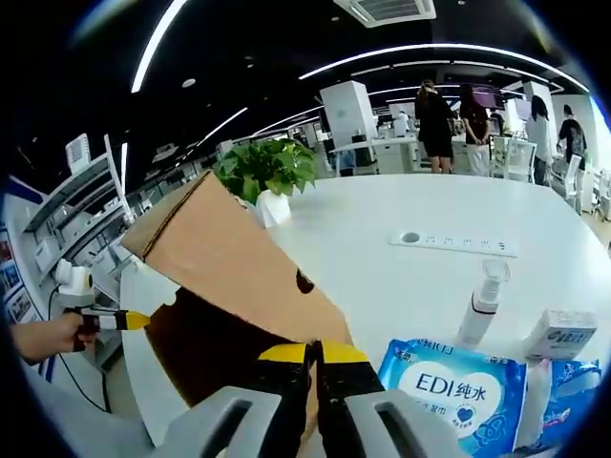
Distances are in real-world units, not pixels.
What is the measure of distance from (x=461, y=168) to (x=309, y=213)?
261.1cm

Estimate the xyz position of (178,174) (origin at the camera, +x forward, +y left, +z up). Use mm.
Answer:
(5080, 4300, 2273)

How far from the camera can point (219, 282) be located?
68 mm

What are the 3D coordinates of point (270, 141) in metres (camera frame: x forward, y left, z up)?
(0.559, 0.132, 0.323)

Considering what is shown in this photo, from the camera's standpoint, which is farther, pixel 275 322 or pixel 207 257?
pixel 275 322

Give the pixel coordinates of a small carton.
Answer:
[562,334]

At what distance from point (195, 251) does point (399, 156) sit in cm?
319.5

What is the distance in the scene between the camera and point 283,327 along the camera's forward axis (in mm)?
90

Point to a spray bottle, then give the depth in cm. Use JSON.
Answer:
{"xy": [482, 303], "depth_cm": 12.7}

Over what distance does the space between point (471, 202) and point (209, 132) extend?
6.323 metres

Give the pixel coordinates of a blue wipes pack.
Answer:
(456, 391)

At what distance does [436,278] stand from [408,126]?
5640 mm

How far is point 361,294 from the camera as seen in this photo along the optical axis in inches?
12.25

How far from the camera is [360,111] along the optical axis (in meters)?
4.336

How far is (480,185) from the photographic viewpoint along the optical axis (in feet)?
1.787

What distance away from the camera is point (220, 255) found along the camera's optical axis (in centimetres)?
7.1

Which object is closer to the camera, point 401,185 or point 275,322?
point 275,322

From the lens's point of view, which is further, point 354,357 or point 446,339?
point 446,339

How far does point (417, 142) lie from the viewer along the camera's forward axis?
7.825ft

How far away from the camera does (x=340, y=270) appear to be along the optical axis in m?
0.380
